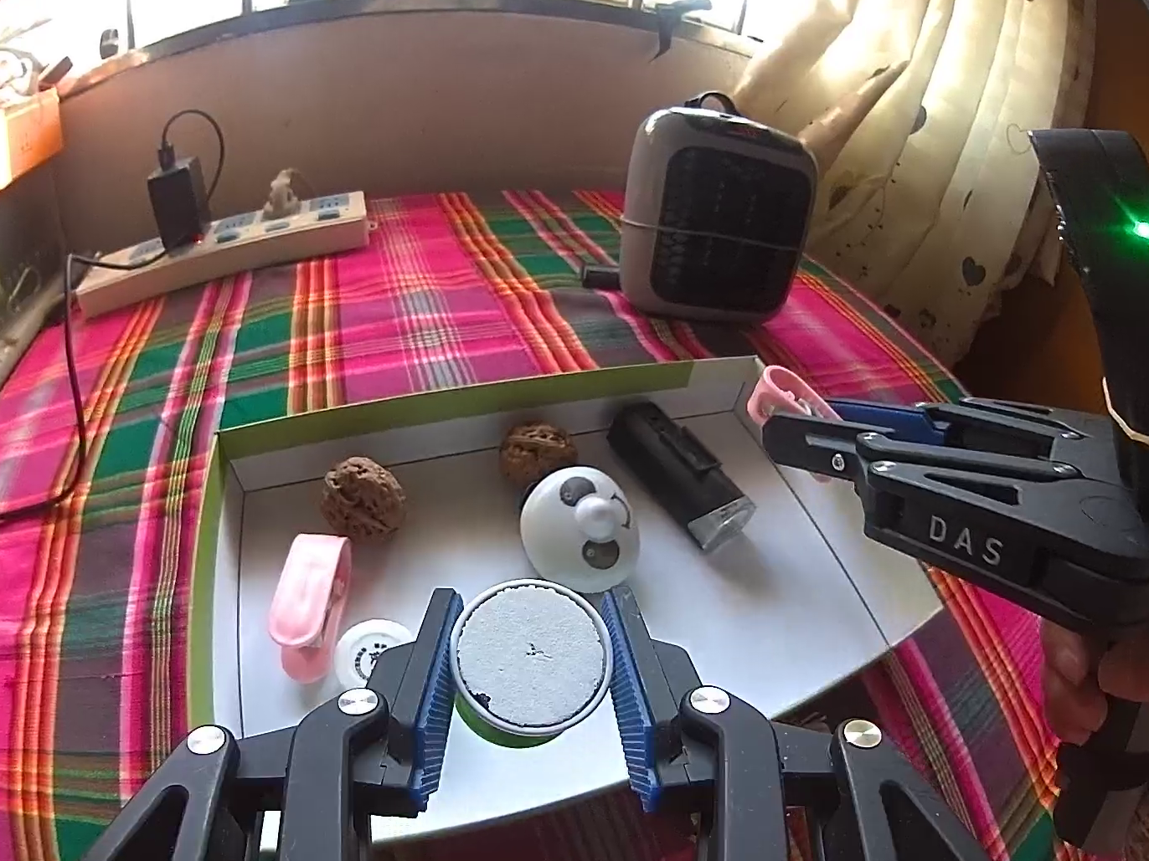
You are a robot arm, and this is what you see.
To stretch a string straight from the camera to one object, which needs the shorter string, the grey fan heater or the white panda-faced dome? the white panda-faced dome
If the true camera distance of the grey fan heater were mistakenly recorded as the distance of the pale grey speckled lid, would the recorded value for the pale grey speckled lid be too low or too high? too high
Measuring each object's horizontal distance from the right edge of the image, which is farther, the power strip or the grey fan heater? the power strip
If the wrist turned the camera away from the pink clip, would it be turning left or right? left
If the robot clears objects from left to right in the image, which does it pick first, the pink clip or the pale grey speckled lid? the pale grey speckled lid
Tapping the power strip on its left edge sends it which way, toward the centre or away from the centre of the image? toward the centre
